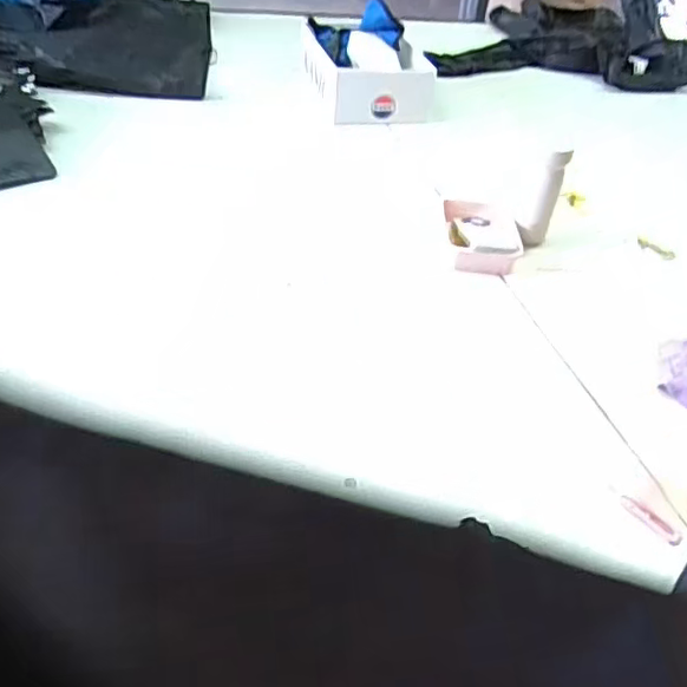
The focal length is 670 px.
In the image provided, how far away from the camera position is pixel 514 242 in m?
1.058

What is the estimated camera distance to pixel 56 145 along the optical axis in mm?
1237

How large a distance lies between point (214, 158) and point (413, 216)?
43.2 cm

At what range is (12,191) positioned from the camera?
3.655 ft

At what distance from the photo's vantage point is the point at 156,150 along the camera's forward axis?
1314 mm

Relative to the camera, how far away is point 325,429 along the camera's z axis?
0.894 meters

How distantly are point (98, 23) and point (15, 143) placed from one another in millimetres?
700

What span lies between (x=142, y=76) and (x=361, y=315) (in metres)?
0.869

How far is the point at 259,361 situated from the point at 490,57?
4.339ft

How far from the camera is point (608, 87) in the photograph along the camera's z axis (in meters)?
1.830

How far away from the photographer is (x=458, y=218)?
3.768 ft

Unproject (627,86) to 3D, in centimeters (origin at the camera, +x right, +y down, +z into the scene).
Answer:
(78.2, -70.8, 184.3)

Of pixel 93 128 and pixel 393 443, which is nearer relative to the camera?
pixel 393 443

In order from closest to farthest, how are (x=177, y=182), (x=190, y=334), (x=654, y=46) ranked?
(x=190, y=334), (x=177, y=182), (x=654, y=46)

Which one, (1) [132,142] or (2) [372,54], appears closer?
(1) [132,142]

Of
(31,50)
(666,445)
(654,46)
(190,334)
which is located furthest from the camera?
(654,46)

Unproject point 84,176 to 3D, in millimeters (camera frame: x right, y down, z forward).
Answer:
(-463, -298, 1195)

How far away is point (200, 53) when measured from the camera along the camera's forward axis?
1.659 metres

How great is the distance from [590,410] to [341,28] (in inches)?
46.22

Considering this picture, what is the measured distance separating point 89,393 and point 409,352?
0.436 metres

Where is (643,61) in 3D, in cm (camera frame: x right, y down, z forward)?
(84.1, -78.8, 187.2)

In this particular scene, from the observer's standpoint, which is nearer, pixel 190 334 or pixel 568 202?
pixel 190 334

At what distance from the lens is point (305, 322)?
3.239ft
